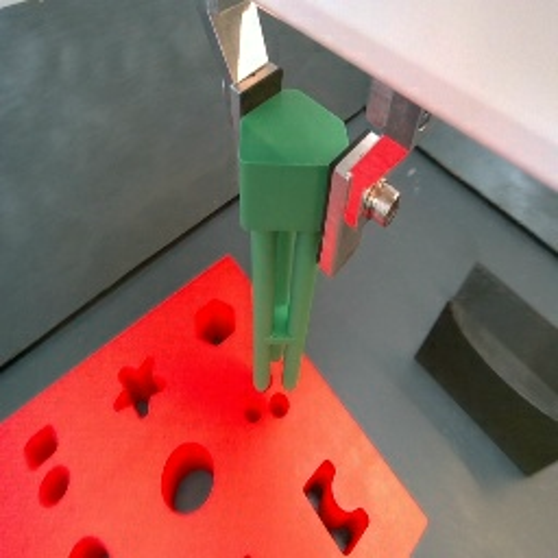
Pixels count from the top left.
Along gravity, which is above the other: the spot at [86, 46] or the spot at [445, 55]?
The spot at [445, 55] is higher.
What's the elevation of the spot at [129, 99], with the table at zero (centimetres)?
Its height is 9.8 centimetres.
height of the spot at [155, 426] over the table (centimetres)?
Its height is 4.9 centimetres.
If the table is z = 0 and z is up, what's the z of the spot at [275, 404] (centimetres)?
It's 3.7 centimetres up.
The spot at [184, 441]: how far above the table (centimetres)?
Its height is 5.0 centimetres.
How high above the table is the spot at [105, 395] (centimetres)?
Its height is 4.9 centimetres.
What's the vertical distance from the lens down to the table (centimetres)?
The camera is at 29.7 centimetres.
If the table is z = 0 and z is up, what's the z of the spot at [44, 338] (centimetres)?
Its height is 0.0 centimetres.
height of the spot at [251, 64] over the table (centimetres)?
Its height is 23.2 centimetres.
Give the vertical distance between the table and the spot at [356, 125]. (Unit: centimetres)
Its height is 0.0 centimetres.
